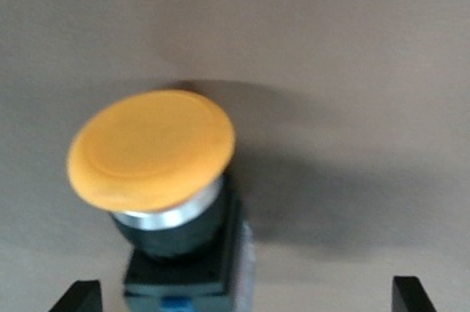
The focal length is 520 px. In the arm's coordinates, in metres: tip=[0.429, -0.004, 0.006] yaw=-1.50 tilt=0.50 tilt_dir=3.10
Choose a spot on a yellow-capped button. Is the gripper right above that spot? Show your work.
Yellow-capped button: pixel (151, 147)
Spot straight below the gripper: (249, 291)
Gap right in the picture: about -0.018 m
Gap up in the picture: about 0.067 m
Picture right, in the arm's axes = (cos(yaw), sin(yaw)) = (cos(-1.50), sin(-1.50)) = (0.071, -0.997)
Picture up, in the arm's axes = (-sin(yaw), cos(yaw)) = (0.997, 0.071)
Move = gap right * picture right + gap up * picture up = -0.018 * (0.071, -0.997) + 0.067 * (0.997, 0.071) = (0.066, 0.023) m
Target = tip + move = (0.429, -0.004) + (0.066, 0.023) = (0.495, 0.019) m
Length of the move = sqrt(0.066^2 + 0.023^2) = 0.070 m
Lined up (within 0.02 m)? 0.070 >= 0.02, so no
